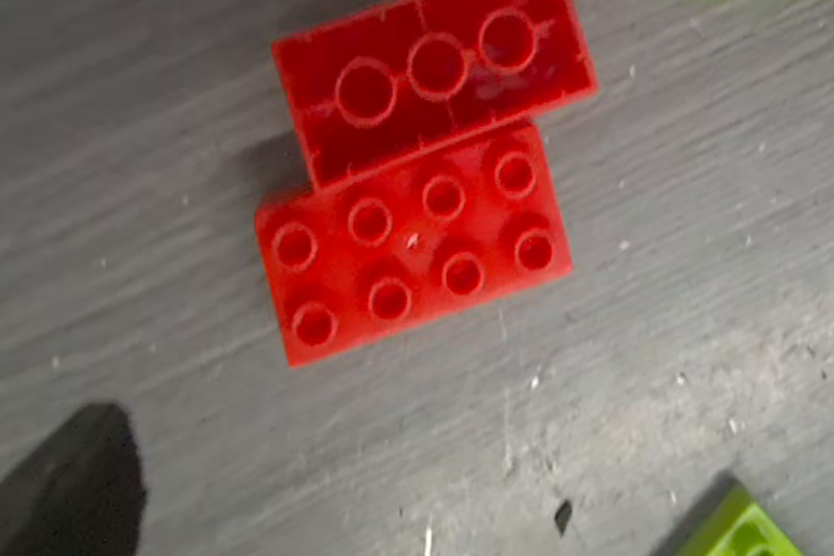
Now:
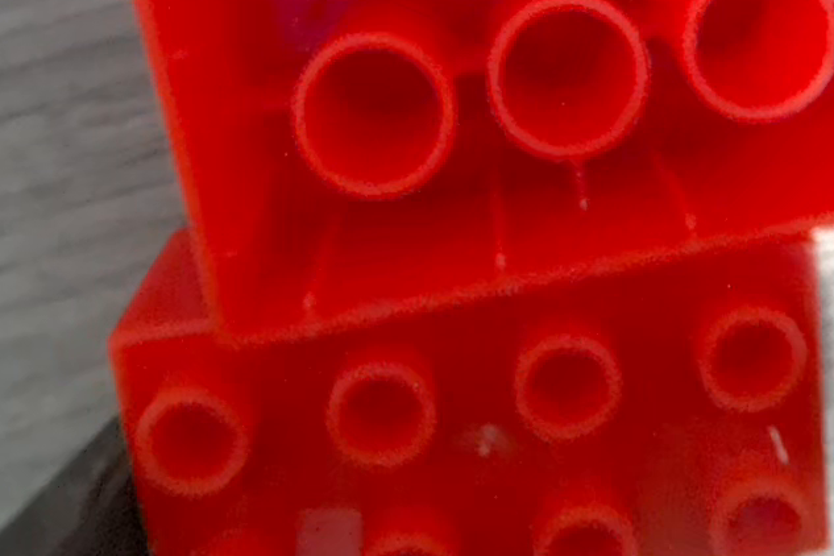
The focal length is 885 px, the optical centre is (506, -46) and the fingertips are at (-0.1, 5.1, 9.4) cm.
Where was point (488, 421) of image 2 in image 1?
[416, 223]
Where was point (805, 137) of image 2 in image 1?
[531, 78]
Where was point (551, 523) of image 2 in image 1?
[446, 263]
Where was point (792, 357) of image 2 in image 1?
[532, 172]
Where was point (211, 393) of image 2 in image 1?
[303, 223]
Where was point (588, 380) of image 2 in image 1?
[451, 195]
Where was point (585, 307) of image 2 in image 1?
[448, 162]
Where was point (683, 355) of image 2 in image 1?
[488, 177]
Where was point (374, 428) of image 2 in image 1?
[368, 230]
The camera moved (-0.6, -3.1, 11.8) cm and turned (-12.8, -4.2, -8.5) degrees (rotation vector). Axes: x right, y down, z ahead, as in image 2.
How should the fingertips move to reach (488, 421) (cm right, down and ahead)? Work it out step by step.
In image 1: (416, 223)
Lens distortion: small
Corrected for the turn = (416, 223) rotated by (12.8, 4.2, 8.5) degrees = (461, 7)
Shift in y = 7 − 421 = -414 px
Pixels from centre = 7 − (-46) = 53 px
Depth = (focal length × move down − pixels from centre × move ahead) / shift = (885 × (-3.1) − 53 × 11.8) / (-414) = (-2743.5 − 625.4) / (-414) = -3368.9 / (-414) = 8.1 cm
Right of the camera ≈ -0.2 cm
Down from the camera ≈ 4.0 cm
From the fingertips = (right, down, depth) − fingertips = (-0.2, 4.0, 8.1) − (-0.1, 5.1, 9.4) = (-0.1, -1.1, -1.3) cm
Between the fingers? maybe
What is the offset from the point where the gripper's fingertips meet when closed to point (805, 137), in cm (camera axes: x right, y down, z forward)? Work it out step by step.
In image 1: (531, 78)
Lens distortion: small
Corrected for the turn = (531, 78) rotated by (12.8, 4.2, 8.5) degrees = (592, -113)
Shift in y = -113 − 137 = -250 px
Pixels from centre = -113 − (-46) = -67 px
Depth = (focal length × move down − pixels from centre × move ahead) / shift = (885 × (-3.1) − (-67) × 11.8) / (-250) = (-2743.5 − (-790.6)) / (-250) = -1952.9 / (-250) = 7.8 cm
Right of the camera = (x − centre x) × depth / focal length = (805 − 506) × 7.8 / 885 = 2.6 cm
Down from the camera = (y − centre y) × depth / focal length = (137 − (-46)) × 7.8 / 885 = 1.6 cm
From the fingertips = (right, down, depth) − fingertips = (2.6, 1.6, 7.8) − (-0.1, 5.1, 9.4) = (2.7, -3.5, -1.6) cm
Between the fingers? no
